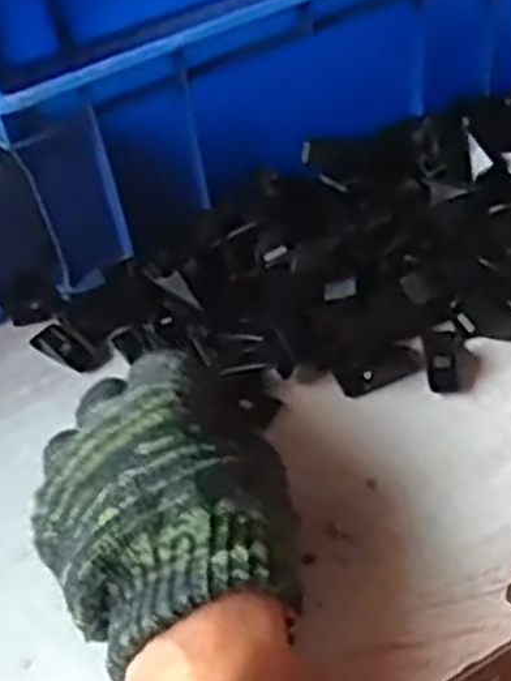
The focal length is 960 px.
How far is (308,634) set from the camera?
1.257 ft

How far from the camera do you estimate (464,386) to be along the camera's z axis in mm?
458

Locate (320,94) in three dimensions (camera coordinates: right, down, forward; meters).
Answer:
(0.037, -0.138, 0.541)

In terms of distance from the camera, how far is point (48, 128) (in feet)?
1.507

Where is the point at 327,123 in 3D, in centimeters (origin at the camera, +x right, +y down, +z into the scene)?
(4.2, -12.6, 55.5)

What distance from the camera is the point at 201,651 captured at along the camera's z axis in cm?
32.4

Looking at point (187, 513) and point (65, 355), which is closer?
point (187, 513)

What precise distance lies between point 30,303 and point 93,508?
204 millimetres

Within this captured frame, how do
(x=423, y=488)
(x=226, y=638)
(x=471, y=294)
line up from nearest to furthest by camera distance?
(x=226, y=638), (x=423, y=488), (x=471, y=294)

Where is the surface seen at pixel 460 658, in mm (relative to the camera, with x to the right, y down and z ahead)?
(80, 124, 368)

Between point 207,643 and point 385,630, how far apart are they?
3.53 inches

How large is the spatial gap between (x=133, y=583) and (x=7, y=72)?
44.8 centimetres

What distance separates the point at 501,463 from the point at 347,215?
15.9cm

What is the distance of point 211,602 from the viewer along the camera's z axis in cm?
33.4

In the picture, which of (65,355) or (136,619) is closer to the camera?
(136,619)

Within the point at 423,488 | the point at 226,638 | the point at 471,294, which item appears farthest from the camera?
the point at 471,294

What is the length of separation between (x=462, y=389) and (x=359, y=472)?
69 mm

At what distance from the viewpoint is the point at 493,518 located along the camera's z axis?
41.1cm

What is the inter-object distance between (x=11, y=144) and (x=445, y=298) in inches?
8.79

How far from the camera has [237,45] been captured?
0.483m

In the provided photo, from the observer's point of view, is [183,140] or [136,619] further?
[183,140]

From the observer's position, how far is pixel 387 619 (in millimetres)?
385

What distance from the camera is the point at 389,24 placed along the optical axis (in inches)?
20.74
